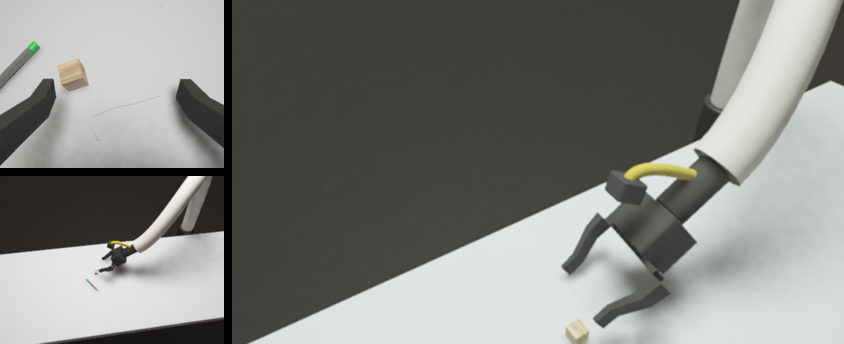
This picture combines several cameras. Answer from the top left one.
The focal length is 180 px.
From the jaws, how far left or right is the block at pixel <73, 75>? Reply in plain English.
33 millimeters to the left.
Compared with the jaws, is the pencil at pixel <5, 76> on the left or the right? Reply in plain English.
Left!
What forward distance along the approach axis separates the fingertips from the block at pixel <73, 75>? Reply in plain English.
That'd be 18 millimeters.
What's the forward offset of the pencil at pixel <5, 76> from the fingertips along the tool axis? Reply in plain English.
Something like 42 millimeters.
